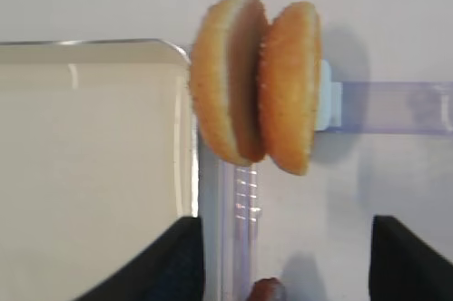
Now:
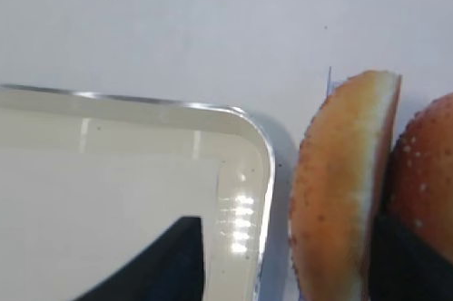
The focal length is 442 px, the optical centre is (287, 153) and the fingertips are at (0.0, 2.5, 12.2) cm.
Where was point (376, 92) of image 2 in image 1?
[229, 6]
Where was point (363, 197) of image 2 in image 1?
[221, 68]
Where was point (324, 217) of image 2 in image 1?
[202, 84]
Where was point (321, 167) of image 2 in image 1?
[199, 56]
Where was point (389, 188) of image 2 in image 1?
[255, 68]
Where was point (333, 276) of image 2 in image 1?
[213, 120]
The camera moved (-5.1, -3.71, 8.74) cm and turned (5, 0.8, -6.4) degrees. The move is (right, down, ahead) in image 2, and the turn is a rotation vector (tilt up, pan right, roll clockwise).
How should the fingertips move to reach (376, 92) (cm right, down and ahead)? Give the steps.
In image 1: (229, 6)
Lens distortion: small
Corrected for the turn = (229, 6) rotated by (-5, -0.8, 6.4) degrees = (239, 42)
Parallax in x = 239 - 376 = -137 px
Pixels from centre = 239 - 287 = -48 px
Depth = (focal length * move right - pixels from centre * move ahead) / parallax = (442 * (-5.1) - (-48) * 8.74) / (-137) = (-2254.2 - (-419.52)) / (-137) = -1834.68 / (-137) = 13.4 cm
Right of the camera = (x - centre x) * depth / focal length = (376 - 287) * 13.4 / 442 = 2.7 cm
Down from the camera = (y - centre y) * depth / focal length = (92 - 153) * 13.4 / 442 = -1.8 cm
Offset = (right, down, depth) - fingertips = (2.7, -1.8, 13.4) - (0.0, 2.5, 12.2) = (2.7, -4.3, 1.2) cm
Is that point where the fingertips would close? no
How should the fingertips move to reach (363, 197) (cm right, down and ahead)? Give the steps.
In image 1: (221, 68)
Lens distortion: small
Corrected for the turn = (221, 68) rotated by (-5, -0.8, 6.4) degrees = (223, 100)
Parallax in x = 223 - 363 = -140 px
Pixels from centre = 223 - 287 = -64 px
Depth = (focal length * move right - pixels from centre * move ahead) / parallax = (442 * (-5.1) - (-64) * 8.74) / (-140) = (-2254.2 - (-559.36)) / (-140) = -1694.84 / (-140) = 12.1 cm
Right of the camera = (x - centre x) * depth / focal length = (363 - 287) * 12.1 / 442 = 2.1 cm
Down from the camera = (y - centre y) * depth / focal length = (197 - 153) * 12.1 / 442 = 1.2 cm
Offset = (right, down, depth) - fingertips = (2.1, 1.2, 12.1) - (0.0, 2.5, 12.2) = (2.1, -1.3, -0.1) cm
Is that point where the fingertips would close? maybe
